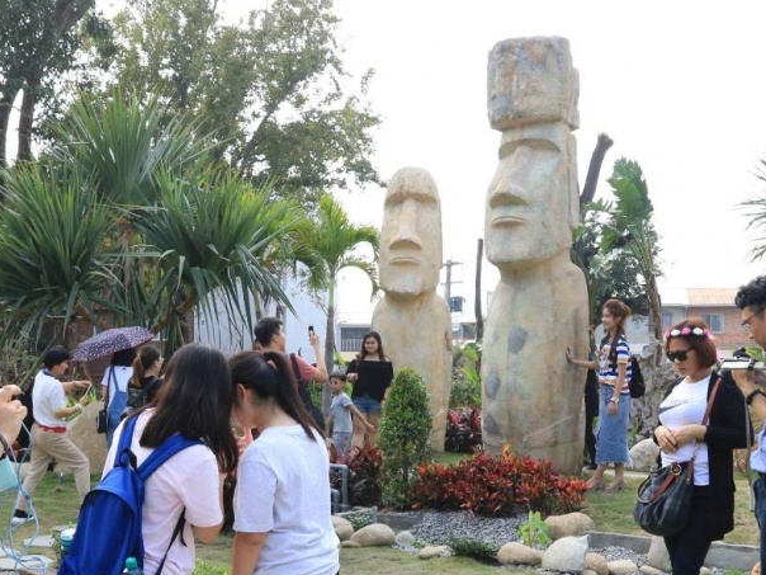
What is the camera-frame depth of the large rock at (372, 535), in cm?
788.3
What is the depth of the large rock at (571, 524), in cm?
784.0
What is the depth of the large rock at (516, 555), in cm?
710.2
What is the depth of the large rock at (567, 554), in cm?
678.9
